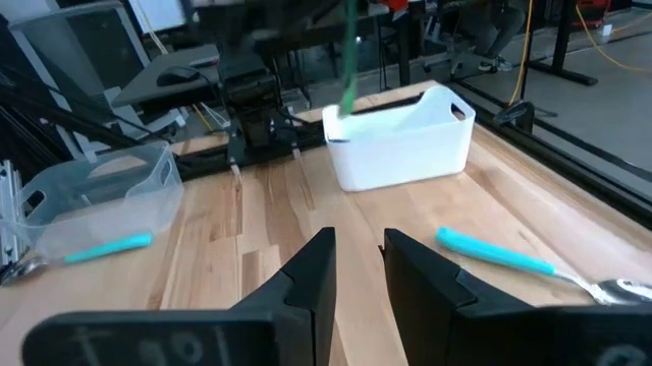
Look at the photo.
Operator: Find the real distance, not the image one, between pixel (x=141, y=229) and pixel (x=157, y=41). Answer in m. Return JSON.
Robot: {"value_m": 2.42}
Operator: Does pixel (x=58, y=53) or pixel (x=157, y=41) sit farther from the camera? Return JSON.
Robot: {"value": "pixel (x=157, y=41)"}
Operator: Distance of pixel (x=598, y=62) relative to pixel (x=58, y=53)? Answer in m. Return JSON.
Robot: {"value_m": 3.82}
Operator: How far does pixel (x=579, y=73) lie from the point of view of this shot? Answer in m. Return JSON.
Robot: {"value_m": 2.65}
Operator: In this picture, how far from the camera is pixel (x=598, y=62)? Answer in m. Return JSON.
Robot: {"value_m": 2.83}
